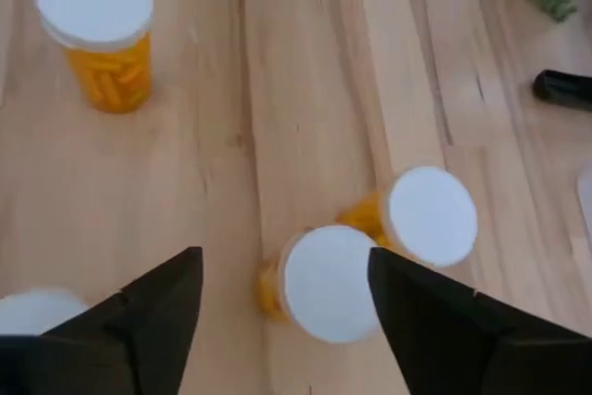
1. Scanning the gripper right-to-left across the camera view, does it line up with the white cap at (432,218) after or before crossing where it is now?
Before
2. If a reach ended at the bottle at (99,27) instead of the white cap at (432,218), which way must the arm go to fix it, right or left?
Right
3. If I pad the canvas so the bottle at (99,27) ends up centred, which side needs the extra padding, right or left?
Left
